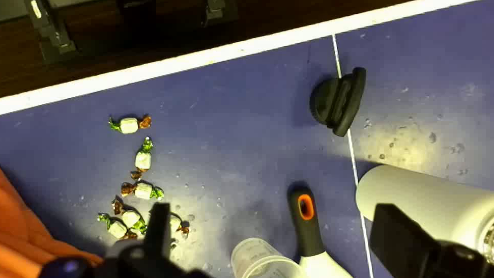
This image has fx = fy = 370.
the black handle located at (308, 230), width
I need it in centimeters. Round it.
approximately 4 centimeters
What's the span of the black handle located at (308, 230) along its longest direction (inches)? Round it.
approximately 4 inches
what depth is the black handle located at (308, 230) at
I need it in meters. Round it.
approximately 0.56 meters
